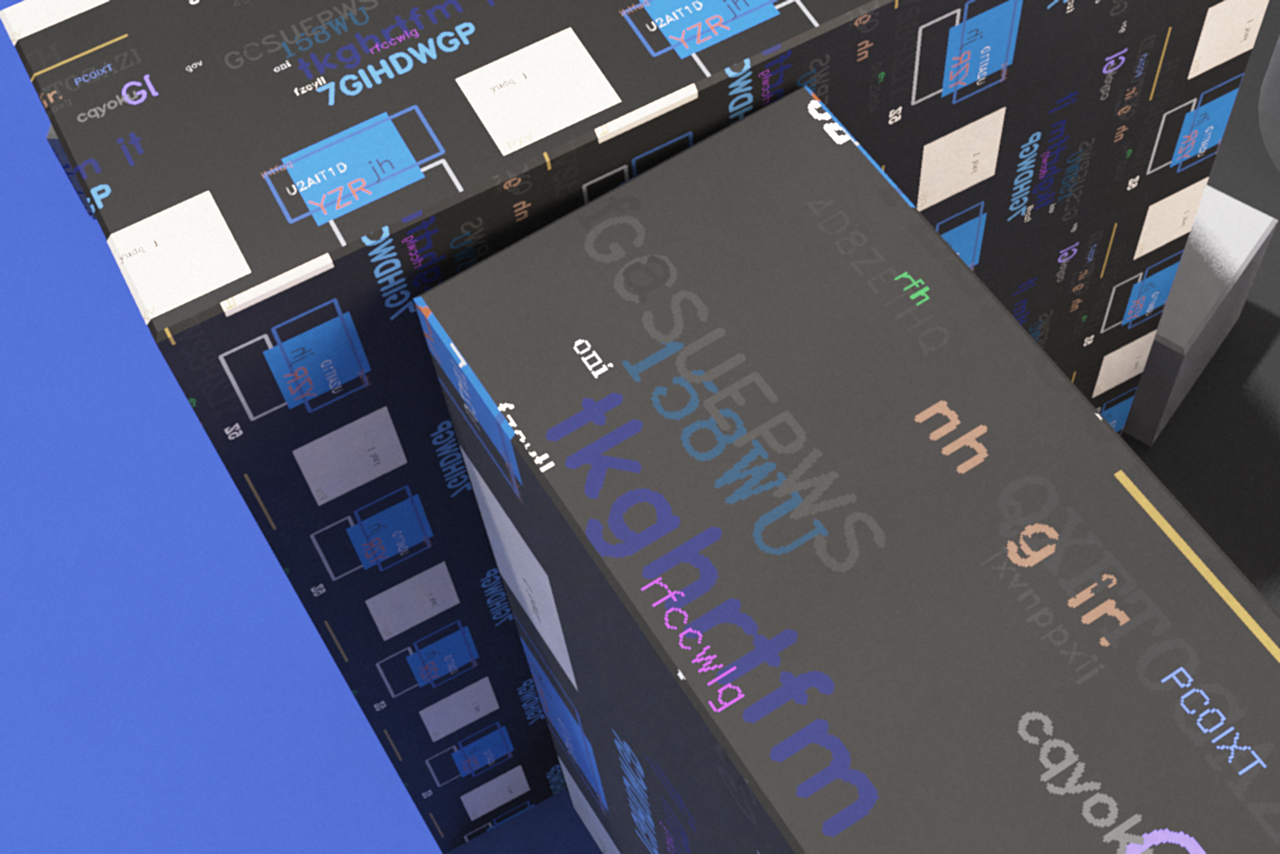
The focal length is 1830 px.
From the camera's point of view, which is nearer: the spot at pixel (452, 651) or the spot at pixel (743, 752)?
a) the spot at pixel (452, 651)
b) the spot at pixel (743, 752)

b

Figure out whether the spot at pixel (1178, 186) or the spot at pixel (800, 450) is nearer the camera.
a) the spot at pixel (800, 450)
b) the spot at pixel (1178, 186)

a

Give me the direct distance from the spot at pixel (530, 677) to the spot at pixel (800, 450).
a) 5 cm
b) 15 cm
c) 8 cm

b

